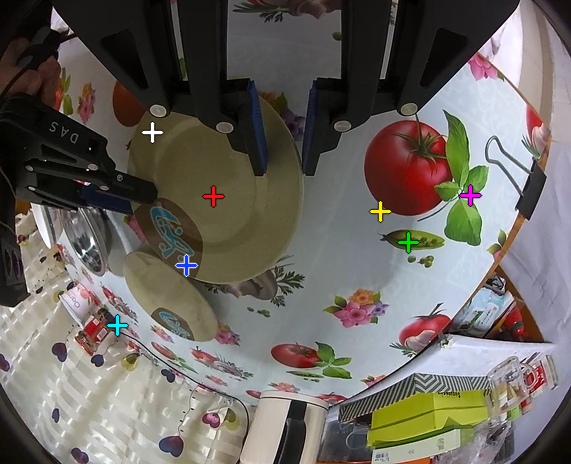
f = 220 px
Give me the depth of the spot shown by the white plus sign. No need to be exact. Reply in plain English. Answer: Along the camera's viewing axis, the spot shown by the white plus sign is 137 millimetres out.
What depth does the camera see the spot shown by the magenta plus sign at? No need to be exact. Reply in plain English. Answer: The z-distance from the camera to the spot shown by the magenta plus sign is 122 millimetres.
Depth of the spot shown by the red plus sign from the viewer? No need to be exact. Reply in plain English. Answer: In this image, the depth of the spot shown by the red plus sign is roughly 153 millimetres.
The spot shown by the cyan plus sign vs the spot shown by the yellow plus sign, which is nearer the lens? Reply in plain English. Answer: Of the spot shown by the cyan plus sign and the spot shown by the yellow plus sign, the shallower in depth is the spot shown by the yellow plus sign.
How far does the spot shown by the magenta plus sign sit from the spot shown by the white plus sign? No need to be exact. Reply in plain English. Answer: The distance of the spot shown by the white plus sign from the spot shown by the magenta plus sign is about 249 millimetres.
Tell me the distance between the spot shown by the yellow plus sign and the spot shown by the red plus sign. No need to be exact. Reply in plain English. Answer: In the real scene, the spot shown by the yellow plus sign and the spot shown by the red plus sign are separated by 120 millimetres, point to point.
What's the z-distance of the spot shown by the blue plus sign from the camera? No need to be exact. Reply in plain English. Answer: By my estimate, the spot shown by the blue plus sign is 162 millimetres from the camera.
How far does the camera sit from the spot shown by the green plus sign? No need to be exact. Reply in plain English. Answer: The spot shown by the green plus sign is at a depth of 150 millimetres.
